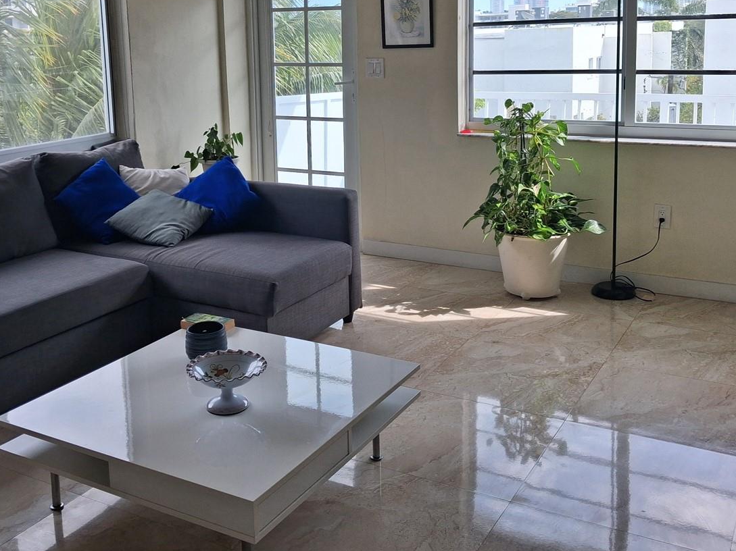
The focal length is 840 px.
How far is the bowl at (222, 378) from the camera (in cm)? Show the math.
Edge pixels: (186, 367), (266, 367)
True span ~ 24.0 cm
Span in pixels = 266 - 186 = 80 px
Depth = focal length * true span / span in pixels = 840 * 24.0 / 80 = 252.0 cm
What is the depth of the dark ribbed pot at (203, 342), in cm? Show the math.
Edge pixels: (185, 340), (227, 340)
True span ~ 14.6 cm
Span in pixels = 227 - 185 = 42 px
Depth = focal length * true span / span in pixels = 840 * 14.6 / 42 = 292.0 cm
